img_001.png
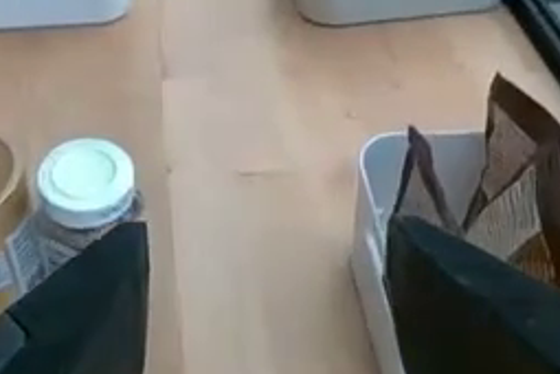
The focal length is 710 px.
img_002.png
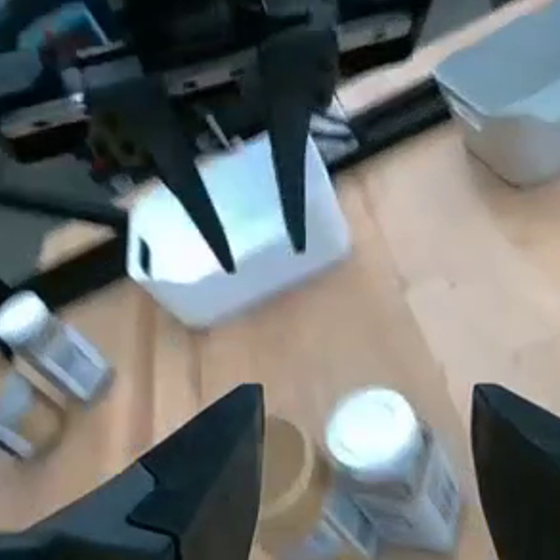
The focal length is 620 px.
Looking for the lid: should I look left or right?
left
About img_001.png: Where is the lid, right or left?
left
